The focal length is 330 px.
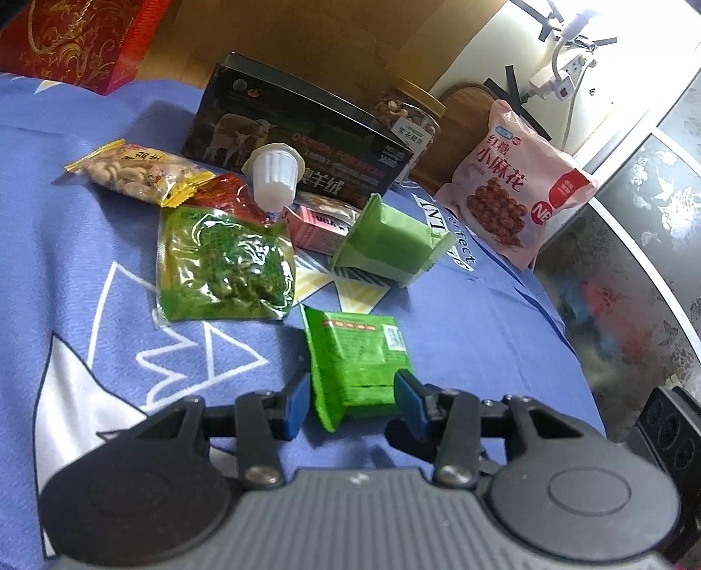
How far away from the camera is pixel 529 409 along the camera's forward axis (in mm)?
84

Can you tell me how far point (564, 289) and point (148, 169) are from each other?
792mm

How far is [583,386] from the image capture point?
0.43 metres

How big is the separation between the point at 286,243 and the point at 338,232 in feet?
0.16

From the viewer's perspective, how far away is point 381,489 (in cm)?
5.6

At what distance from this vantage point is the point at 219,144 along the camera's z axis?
22.6 cm

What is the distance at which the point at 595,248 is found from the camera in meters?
0.60

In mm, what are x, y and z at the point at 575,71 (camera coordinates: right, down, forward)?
(392, -415, 378)

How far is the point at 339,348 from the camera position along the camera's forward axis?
160 mm

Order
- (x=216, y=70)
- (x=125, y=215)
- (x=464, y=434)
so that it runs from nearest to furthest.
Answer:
1. (x=464, y=434)
2. (x=125, y=215)
3. (x=216, y=70)

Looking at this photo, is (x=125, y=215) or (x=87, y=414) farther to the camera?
(x=125, y=215)

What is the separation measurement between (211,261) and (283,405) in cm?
9.5

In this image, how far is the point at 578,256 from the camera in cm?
63.2

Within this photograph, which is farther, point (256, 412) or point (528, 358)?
point (528, 358)

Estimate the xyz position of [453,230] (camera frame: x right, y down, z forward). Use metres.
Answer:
(0.137, -0.102, 0.452)

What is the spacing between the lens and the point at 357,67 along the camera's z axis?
388 millimetres

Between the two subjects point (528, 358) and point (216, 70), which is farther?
point (528, 358)

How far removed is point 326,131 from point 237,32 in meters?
0.26

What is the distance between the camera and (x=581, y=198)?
461 mm

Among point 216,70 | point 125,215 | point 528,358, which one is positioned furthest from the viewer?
point 528,358

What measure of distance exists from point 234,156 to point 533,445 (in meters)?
0.27

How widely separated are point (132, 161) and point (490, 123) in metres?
0.53

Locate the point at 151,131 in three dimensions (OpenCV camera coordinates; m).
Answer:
(-0.178, -0.147, 0.211)
